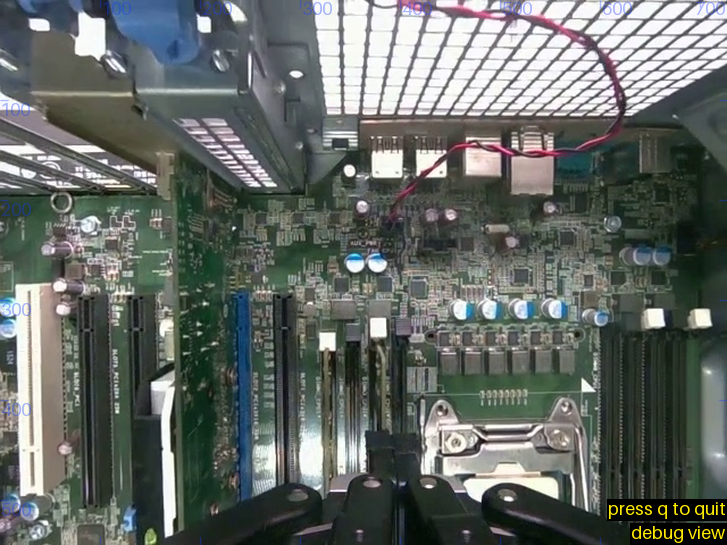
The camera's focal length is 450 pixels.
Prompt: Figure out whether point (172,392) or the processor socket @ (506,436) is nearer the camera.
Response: Point (172,392).

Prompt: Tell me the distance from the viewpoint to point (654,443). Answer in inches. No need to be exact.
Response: 8 in.

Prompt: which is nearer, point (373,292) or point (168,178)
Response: Point (168,178).

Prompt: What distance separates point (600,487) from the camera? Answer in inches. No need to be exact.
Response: 8 in.

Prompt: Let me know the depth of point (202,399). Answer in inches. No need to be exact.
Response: 6 in.

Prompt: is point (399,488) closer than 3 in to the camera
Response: Nope.

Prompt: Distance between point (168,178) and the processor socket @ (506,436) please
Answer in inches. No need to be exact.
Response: 7 in.

